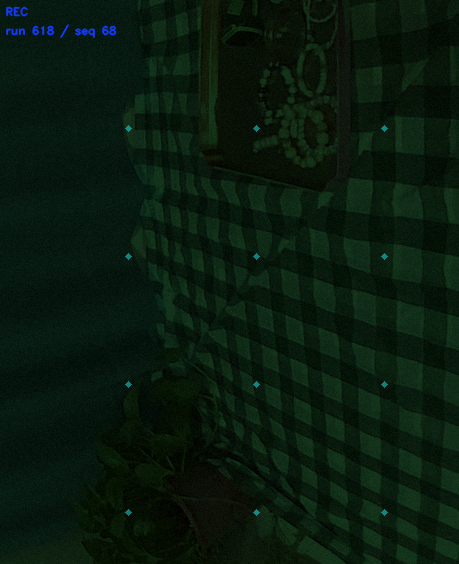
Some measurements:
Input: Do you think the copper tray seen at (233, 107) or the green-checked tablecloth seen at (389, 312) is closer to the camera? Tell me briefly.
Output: Should be the green-checked tablecloth.
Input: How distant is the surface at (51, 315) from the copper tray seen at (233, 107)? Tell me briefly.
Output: My estimate is 45.1 centimeters.
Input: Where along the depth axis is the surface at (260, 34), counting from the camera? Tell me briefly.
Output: I'd say 50.8 centimeters.
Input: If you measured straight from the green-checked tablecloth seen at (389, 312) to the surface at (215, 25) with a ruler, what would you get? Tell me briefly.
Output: It's about 41.6 centimeters.
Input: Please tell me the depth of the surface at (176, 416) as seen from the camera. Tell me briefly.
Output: It's about 86.2 centimeters away.
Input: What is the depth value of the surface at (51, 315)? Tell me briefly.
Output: About 79.7 centimeters.
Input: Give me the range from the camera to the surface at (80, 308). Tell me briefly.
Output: Looks like 82.5 centimeters.
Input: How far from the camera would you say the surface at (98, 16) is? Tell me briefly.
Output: 67.7 centimeters.
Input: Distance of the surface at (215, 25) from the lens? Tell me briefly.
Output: Maybe 58.9 centimeters.
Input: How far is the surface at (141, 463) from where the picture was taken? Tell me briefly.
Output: I'd estimate 73.5 centimeters.
